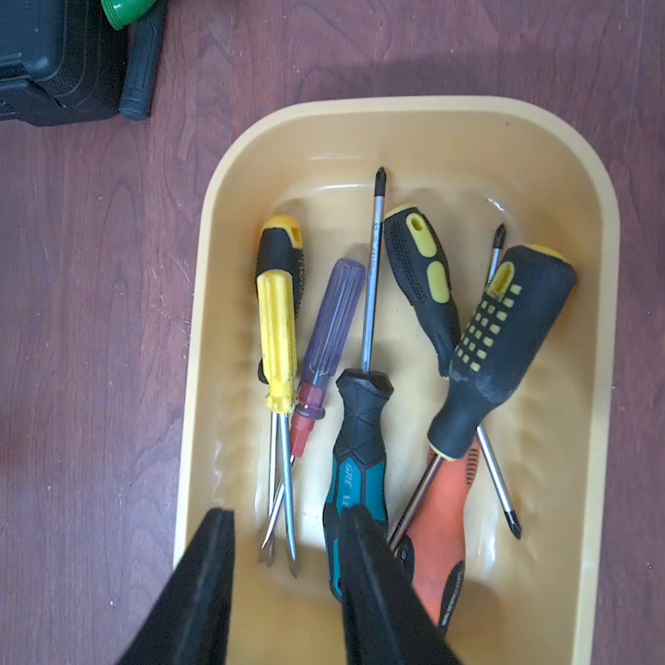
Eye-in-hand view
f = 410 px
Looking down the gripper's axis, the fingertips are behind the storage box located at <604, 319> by 0.068 m.
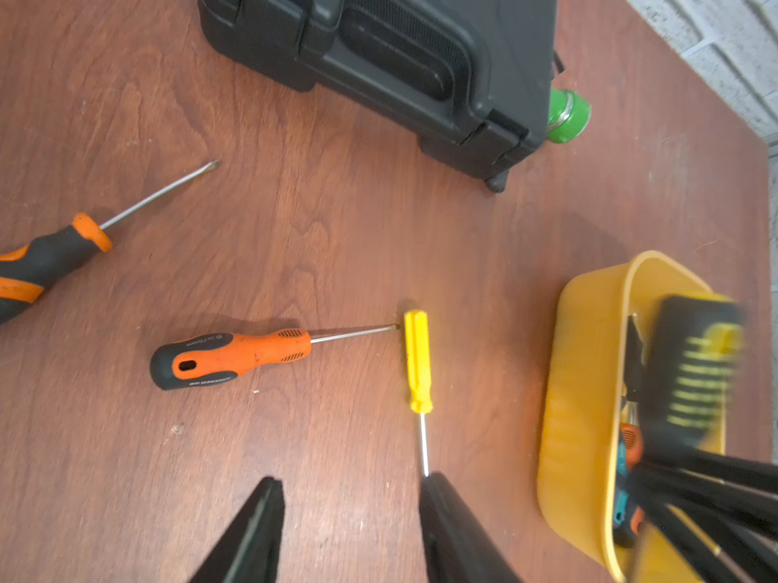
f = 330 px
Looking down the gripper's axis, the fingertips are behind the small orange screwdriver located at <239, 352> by 0.085 m.
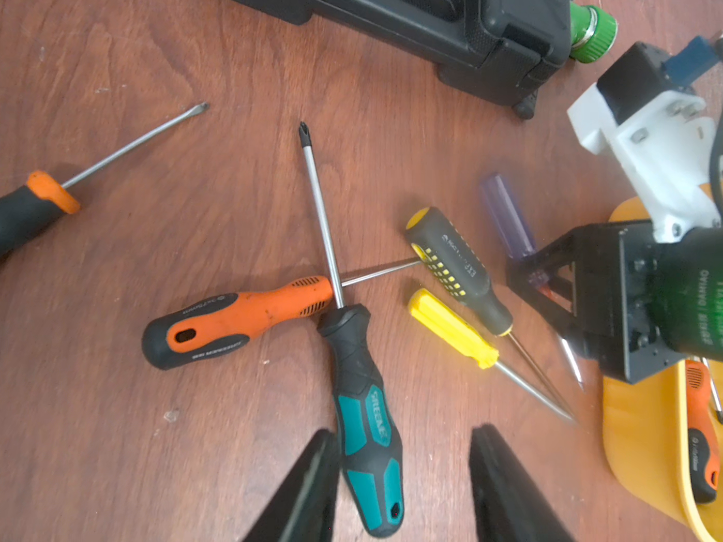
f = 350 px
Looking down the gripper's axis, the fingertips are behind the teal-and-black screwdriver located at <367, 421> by 0.054 m.
